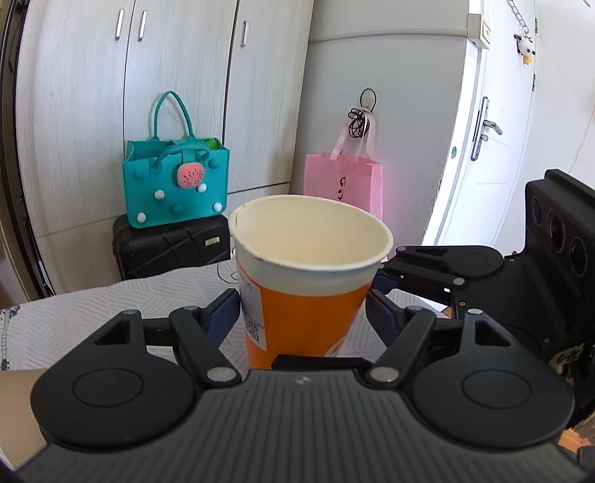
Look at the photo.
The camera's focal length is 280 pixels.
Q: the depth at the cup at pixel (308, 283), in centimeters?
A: It's 10.8 cm away.
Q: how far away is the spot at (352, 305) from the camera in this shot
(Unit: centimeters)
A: Roughly 12.4 cm from the viewpoint.
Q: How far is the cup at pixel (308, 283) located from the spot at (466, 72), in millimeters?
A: Around 794 mm.
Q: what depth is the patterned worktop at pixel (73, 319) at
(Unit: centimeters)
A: 18.9 cm.
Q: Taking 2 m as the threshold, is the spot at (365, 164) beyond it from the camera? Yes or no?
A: No.
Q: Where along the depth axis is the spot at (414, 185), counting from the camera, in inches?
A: 30.8 in or so.
